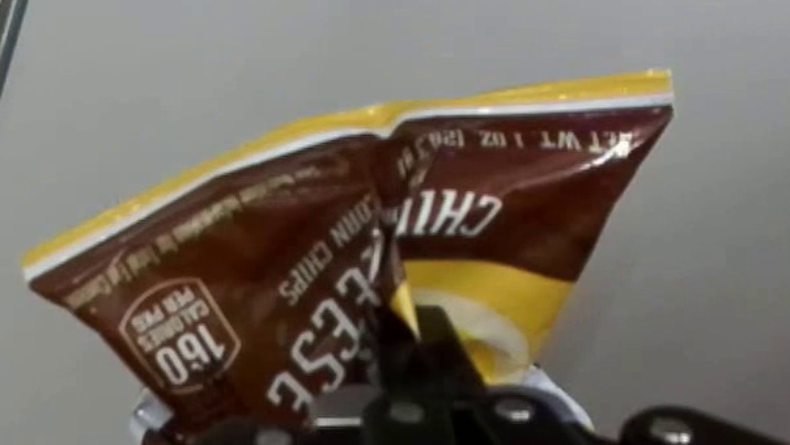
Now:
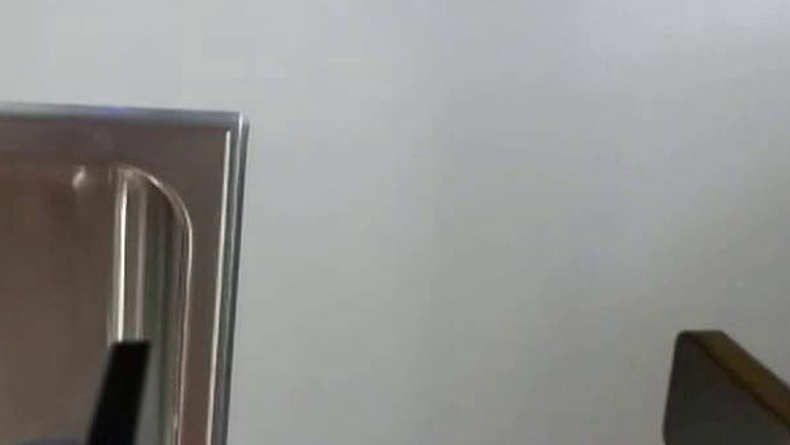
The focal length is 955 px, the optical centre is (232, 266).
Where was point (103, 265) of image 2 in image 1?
out of view
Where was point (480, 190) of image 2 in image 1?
[394, 39]
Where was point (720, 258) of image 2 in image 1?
[669, 233]
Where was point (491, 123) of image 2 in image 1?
out of view
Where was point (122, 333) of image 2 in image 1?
out of view
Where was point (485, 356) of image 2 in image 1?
hidden
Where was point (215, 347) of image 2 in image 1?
out of view
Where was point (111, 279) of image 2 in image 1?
out of view
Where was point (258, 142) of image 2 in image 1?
out of view
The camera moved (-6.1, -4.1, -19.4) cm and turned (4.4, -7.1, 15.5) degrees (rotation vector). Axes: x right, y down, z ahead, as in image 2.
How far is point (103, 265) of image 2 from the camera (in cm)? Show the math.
Match in image 1: out of view, so can't triangulate
Estimated depth ≈ 69.6 cm
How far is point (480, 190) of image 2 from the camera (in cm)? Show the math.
Match in image 1: (394, 39)
Lens distortion: small
With the camera's turn undone = (394, 39) rotated by (-4.4, 7.1, -15.5) degrees = (456, 59)
Shift in y = 59 - 190 = -131 px
Pixels from centre = 59 - 266 = -207 px
Depth = (focal length × move down - pixels from centre × move ahead) / shift = (955 × (-4.1) - (-207) × (-19.4)) / (-131) = (-3915.5 - 4015.8) / (-131) = -7931.3 / (-131) = 60.5 cm
